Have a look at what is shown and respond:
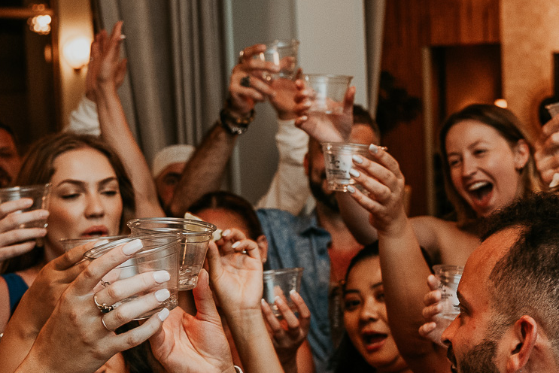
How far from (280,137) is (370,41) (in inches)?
34.8

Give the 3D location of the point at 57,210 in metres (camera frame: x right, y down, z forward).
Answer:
(-0.57, 0.07, 2.65)

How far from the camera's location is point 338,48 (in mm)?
3755

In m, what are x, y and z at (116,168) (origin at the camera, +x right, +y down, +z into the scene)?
(-0.43, -0.05, 2.73)

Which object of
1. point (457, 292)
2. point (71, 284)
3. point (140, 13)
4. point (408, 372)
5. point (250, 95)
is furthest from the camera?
point (140, 13)

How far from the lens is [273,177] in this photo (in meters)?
3.85

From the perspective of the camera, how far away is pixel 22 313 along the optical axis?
1860 mm

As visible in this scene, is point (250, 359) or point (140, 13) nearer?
point (250, 359)

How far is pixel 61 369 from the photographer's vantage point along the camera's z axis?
1.32m

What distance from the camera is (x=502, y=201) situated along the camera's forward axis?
3.09m

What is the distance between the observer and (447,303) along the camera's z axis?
1915mm

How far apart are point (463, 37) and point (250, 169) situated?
6.67m

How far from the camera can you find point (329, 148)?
225 centimetres

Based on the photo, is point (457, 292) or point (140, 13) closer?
point (457, 292)

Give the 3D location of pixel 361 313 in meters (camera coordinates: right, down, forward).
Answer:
(0.21, 0.33, 2.52)

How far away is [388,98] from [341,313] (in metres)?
7.73

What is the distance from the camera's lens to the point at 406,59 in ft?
34.8

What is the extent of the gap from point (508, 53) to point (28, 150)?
7739 mm

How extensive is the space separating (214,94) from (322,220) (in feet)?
2.31

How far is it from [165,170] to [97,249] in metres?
2.30

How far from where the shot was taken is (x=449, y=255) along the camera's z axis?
9.80 ft

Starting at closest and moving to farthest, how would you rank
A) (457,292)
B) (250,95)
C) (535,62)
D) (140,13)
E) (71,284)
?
(71,284) < (457,292) < (250,95) < (140,13) < (535,62)

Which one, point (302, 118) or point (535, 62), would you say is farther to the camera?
point (535, 62)
